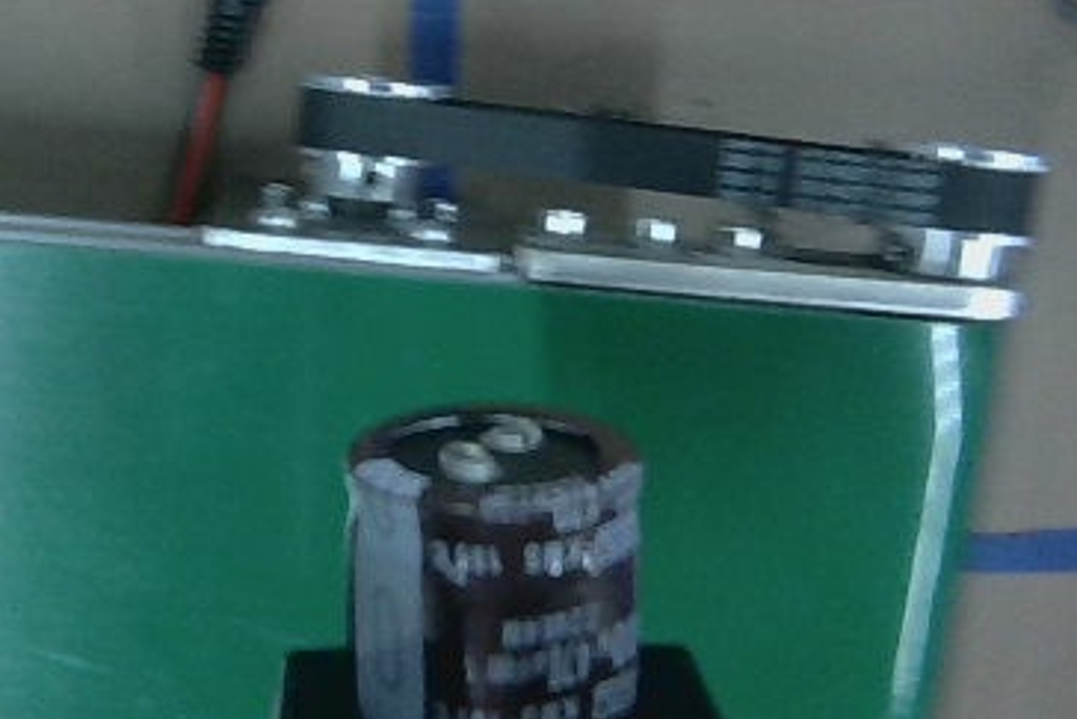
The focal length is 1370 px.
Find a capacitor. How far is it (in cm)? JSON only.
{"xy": [489, 513], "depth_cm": 12.9}
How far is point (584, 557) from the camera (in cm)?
13.1
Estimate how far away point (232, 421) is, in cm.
21.7
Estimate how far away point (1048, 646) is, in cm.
30.1
